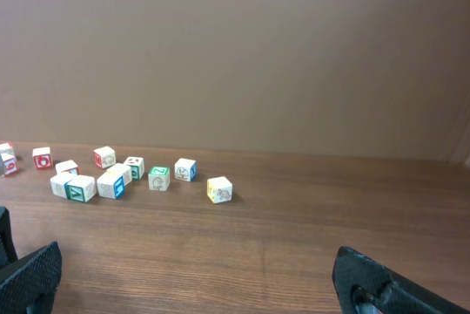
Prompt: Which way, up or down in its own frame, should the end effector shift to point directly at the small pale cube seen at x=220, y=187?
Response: It's down.

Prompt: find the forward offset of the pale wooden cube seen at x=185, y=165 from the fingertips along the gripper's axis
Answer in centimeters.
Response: Around 38.0 centimeters forward.

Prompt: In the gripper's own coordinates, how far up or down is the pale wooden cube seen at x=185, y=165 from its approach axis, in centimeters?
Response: You'd move 15.2 centimeters down.

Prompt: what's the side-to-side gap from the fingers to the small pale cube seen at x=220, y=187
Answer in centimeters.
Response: Estimate: 3.4 centimeters to the right.

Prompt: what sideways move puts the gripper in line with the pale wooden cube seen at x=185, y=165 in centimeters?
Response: It comes to 2.3 centimeters to the left.

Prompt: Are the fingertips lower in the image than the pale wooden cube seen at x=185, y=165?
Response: Yes.

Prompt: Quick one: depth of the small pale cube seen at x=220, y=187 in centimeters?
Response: Roughly 44.2 centimeters.

